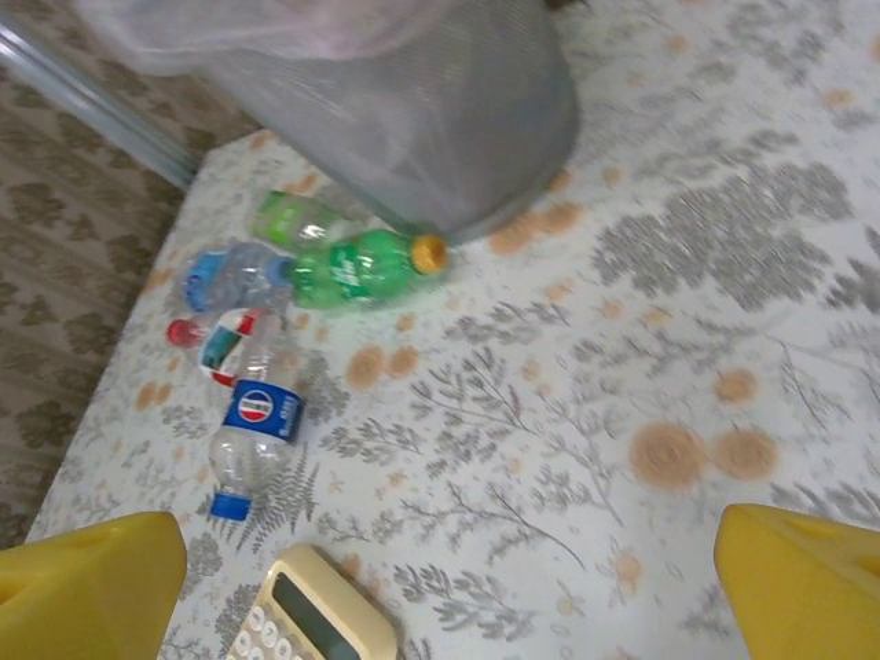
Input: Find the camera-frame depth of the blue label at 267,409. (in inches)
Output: 18 inches
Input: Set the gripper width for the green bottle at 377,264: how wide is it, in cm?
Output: 6 centimetres
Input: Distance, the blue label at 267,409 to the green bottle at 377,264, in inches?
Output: 6 inches
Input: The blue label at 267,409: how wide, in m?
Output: 0.06 metres
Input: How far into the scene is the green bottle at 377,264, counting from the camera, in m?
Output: 0.45 metres
